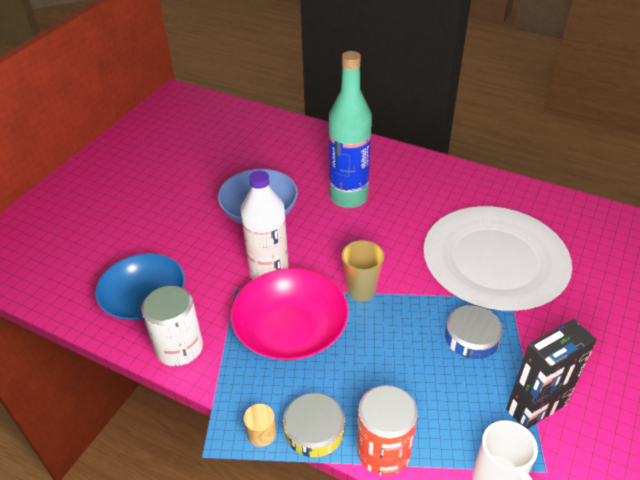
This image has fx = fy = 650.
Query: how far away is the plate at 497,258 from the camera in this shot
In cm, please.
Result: 113.7 centimeters
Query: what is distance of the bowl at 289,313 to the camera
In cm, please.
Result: 105.7 centimeters
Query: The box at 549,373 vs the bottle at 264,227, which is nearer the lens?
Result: the box
